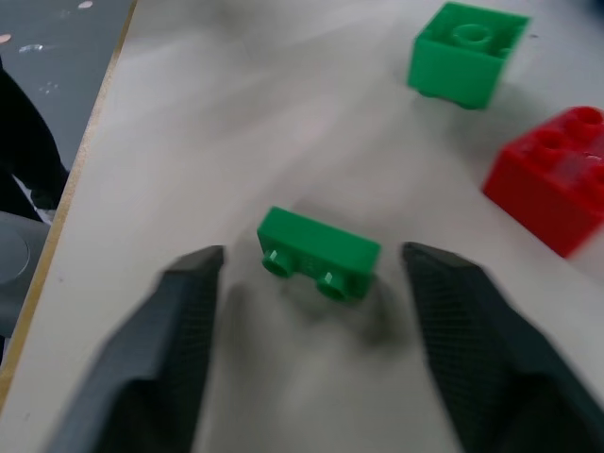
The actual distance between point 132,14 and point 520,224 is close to 228 mm.
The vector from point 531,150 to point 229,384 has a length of 101 mm.
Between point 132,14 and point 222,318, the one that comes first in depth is point 222,318.
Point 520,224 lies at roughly 113 mm from the camera.
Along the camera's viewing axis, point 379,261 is 108 mm out.
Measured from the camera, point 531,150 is 101 mm away.
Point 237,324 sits 102 mm from the camera.
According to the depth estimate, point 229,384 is 92 mm from the camera.
